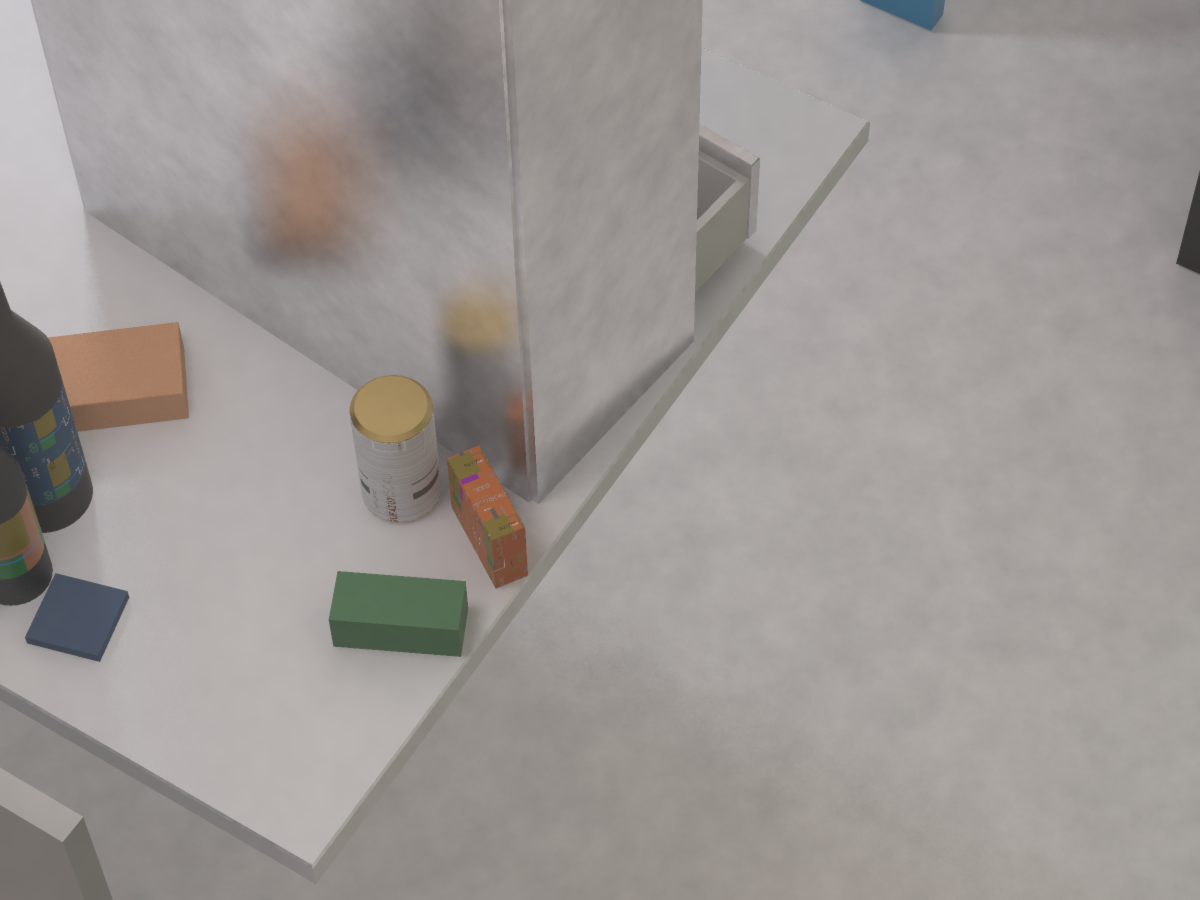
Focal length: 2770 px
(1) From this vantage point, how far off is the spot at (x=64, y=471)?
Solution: 2.2 meters
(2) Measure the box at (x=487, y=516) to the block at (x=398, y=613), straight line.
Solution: 0.1 meters
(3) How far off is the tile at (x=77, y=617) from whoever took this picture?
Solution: 2.2 meters
